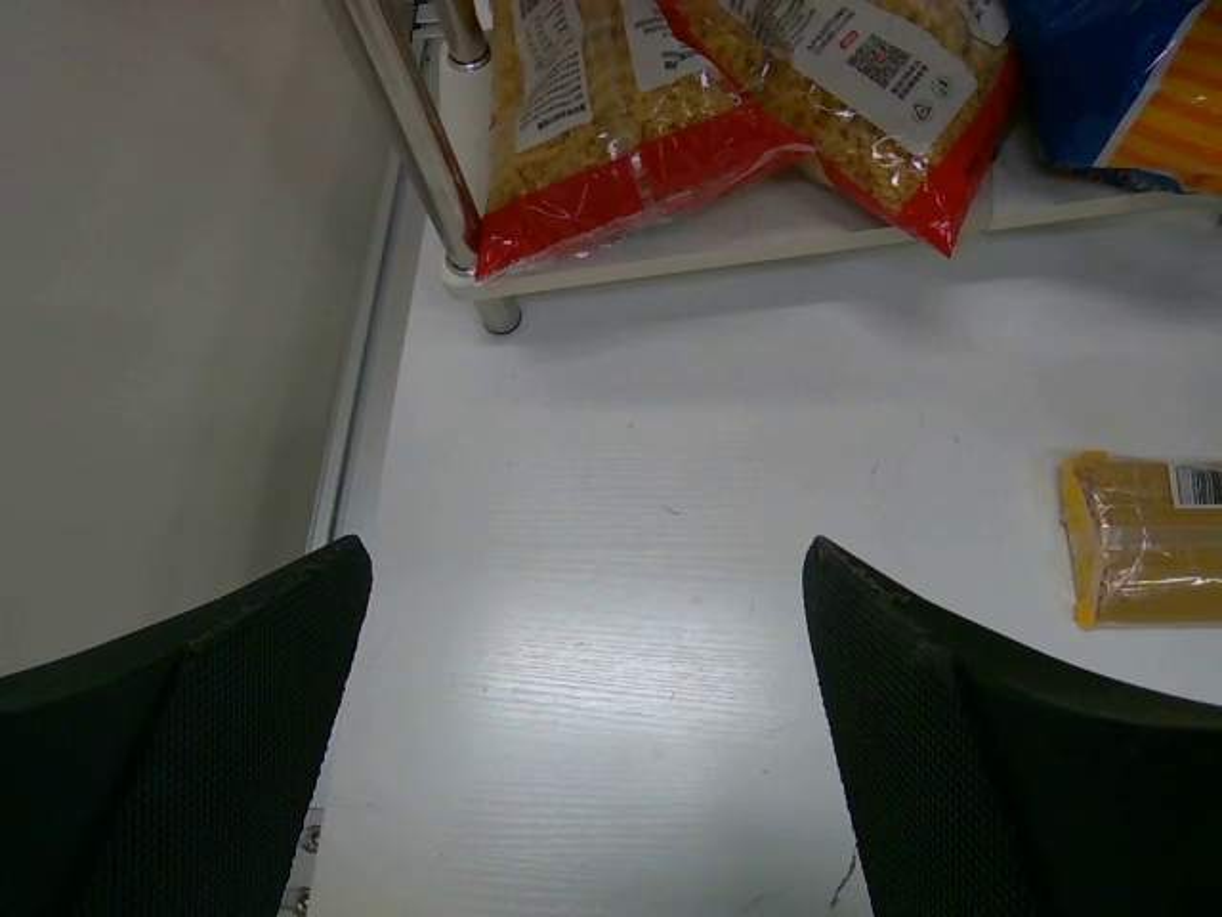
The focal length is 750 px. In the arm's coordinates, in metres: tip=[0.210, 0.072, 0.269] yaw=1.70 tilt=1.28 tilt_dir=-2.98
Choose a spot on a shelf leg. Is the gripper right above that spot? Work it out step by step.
Shelf leg: pixel (499, 314)
Where the gripper would land: (656, 693)
Gap right in the picture ≈ -0.093 m
Gap up in the picture ≈ 0.223 m
Picture right, in the arm's axes = (cos(yaw), sin(yaw)) = (cos(1.70), sin(1.70)) = (-0.129, 0.992)
Picture up, in the arm's axes = (-sin(yaw), cos(yaw)) = (-0.992, -0.129)
Move = gap right · picture right + gap up · picture up = -0.093 · (-0.129, 0.992) + 0.223 · (-0.992, -0.129) = (-0.209, -0.121) m
New position = tip + move = (0.210, 0.072) + (-0.209, -0.121) = (0.001, -0.049) m
Length of the move = √((-0.209)² + (-0.121)²) = 0.241 m
Lined up (within 0.02 m)? 0.241 ≥ 0.02, so no
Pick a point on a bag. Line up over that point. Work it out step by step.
Bag: pixel (902, 86)
Where the gripper would land: (656, 693)
Gap right in the picture ≈ 0.127 m
Gap up in the picture ≈ 0.259 m
Picture right, in the arm's axes = (cos(yaw), sin(yaw)) = (cos(1.70), sin(1.70)) = (-0.129, 0.992)
Picture up, in the arm's axes = (-sin(yaw), cos(yaw)) = (-0.992, -0.129)
Move = gap right · picture right + gap up · picture up = 0.127 · (-0.129, 0.992) + 0.259 · (-0.992, -0.129) = (-0.273, 0.093) m
New position = tip + move = (0.210, 0.072) + (-0.273, 0.093) = (-0.063, 0.165) m
Length of the move = √((-0.273)² + 0.093²) = 0.288 m
Lined up before the move (within 0.02 m)? 0.288 ≥ 0.02, so no
